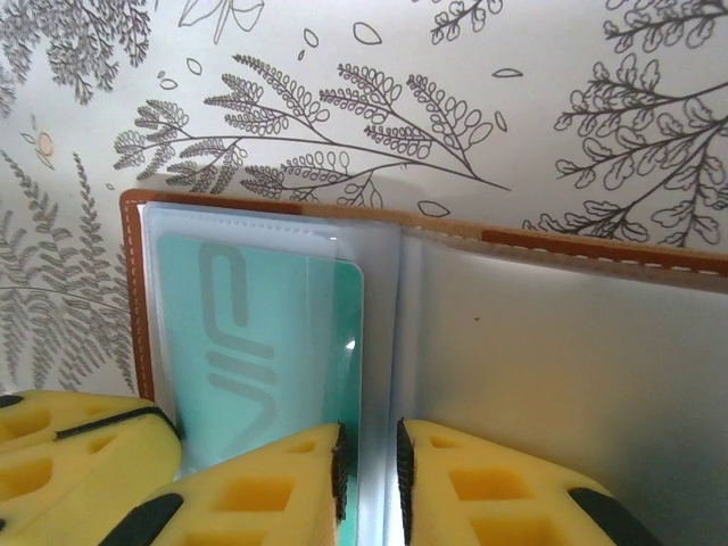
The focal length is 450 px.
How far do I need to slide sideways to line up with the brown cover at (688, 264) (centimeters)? Probably 4.8 cm right.
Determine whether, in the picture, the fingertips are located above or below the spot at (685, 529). The fingertips appear above the spot at (685, 529) in the picture.
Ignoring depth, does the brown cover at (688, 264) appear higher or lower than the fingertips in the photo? In the photo, the brown cover at (688, 264) appears higher than the fingertips.
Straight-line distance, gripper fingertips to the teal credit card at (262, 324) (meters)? The gap is 0.034 m.
